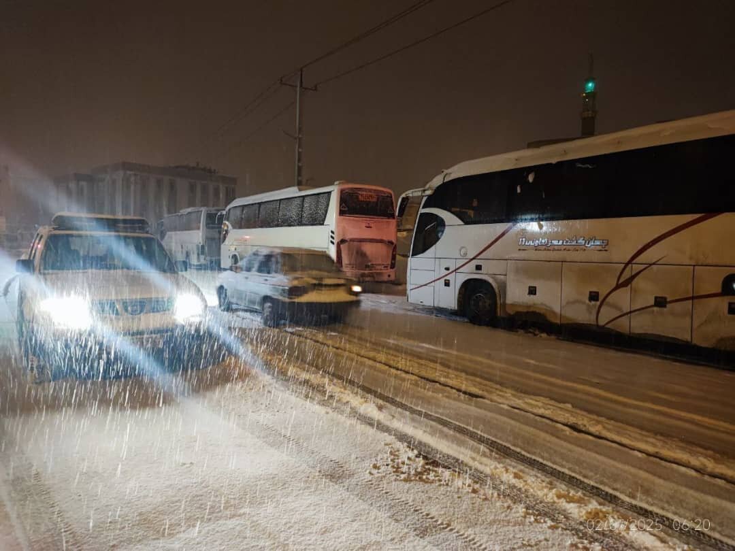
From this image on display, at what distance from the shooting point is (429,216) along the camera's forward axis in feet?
40.0

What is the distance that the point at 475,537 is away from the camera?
110 inches

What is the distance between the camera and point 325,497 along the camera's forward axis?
321 centimetres

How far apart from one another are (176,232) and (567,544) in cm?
3787

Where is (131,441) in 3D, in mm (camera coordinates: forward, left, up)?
(4059, 2073, -1456)

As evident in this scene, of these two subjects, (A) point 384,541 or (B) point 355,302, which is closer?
(A) point 384,541

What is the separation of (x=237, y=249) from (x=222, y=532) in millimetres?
22747

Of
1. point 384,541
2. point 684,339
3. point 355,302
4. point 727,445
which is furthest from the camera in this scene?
point 355,302

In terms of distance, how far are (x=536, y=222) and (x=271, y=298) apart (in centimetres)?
582

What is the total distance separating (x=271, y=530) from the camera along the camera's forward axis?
282 cm

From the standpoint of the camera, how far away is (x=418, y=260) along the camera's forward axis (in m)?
12.5

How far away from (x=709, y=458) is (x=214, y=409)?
4.66m

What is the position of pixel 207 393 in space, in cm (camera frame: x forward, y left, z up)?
(538, 186, -138)

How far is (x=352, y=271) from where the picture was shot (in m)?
17.0

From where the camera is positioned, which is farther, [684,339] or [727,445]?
[684,339]

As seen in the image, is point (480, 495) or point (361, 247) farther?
point (361, 247)

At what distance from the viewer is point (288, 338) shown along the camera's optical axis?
8.65m

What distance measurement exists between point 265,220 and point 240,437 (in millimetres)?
18325

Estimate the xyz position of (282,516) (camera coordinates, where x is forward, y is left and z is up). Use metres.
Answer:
(2.96, 0.54, -1.55)

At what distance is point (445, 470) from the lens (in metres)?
3.64

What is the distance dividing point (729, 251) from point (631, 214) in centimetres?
166

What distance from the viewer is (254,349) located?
24.9ft

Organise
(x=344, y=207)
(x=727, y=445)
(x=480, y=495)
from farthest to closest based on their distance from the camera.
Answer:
(x=344, y=207) > (x=727, y=445) > (x=480, y=495)
